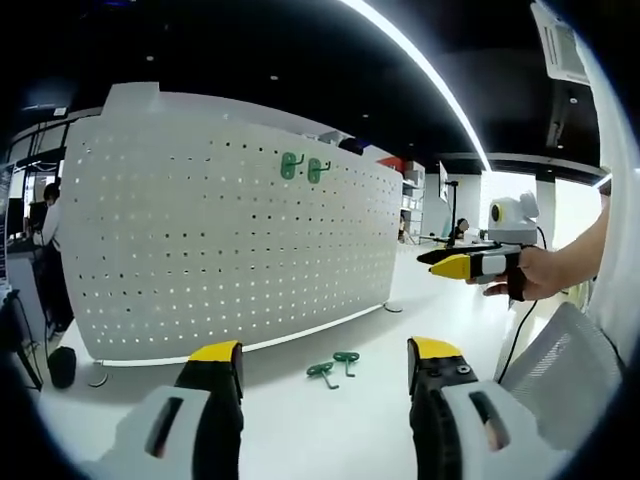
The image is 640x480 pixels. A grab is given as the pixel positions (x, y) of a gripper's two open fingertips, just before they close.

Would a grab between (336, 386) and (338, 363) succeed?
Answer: No

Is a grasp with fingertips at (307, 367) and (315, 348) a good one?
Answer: No

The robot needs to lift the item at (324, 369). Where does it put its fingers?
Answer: [[317, 383], [324, 360]]

